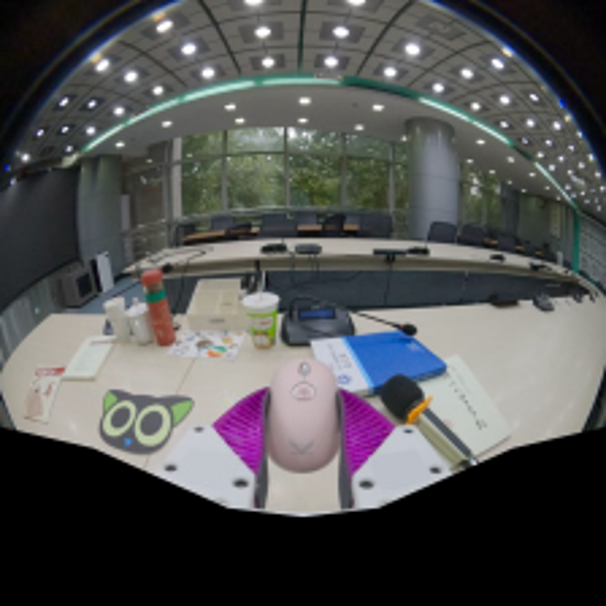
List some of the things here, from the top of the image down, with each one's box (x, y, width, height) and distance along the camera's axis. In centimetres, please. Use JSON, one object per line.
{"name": "black microphone", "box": [406, 243, 24, 14], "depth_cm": 175.0}
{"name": "red bottle", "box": [141, 271, 35, 75], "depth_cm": 59.2}
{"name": "beige storage box", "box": [187, 279, 62, 51], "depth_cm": 72.3}
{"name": "green paper cup", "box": [241, 292, 38, 57], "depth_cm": 55.2}
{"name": "white bottle", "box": [127, 298, 27, 48], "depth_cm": 56.7}
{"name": "white bottle", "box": [103, 298, 27, 46], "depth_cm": 55.5}
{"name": "colorful sticker sheet", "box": [170, 330, 76, 30], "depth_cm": 62.4}
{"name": "blue folder", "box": [344, 333, 102, 62], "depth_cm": 52.9}
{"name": "white notepad", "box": [419, 357, 92, 103], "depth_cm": 37.3}
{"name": "black conference microphone", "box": [379, 373, 100, 95], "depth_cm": 35.2}
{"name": "cat face coaster", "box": [100, 390, 95, 64], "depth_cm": 32.7}

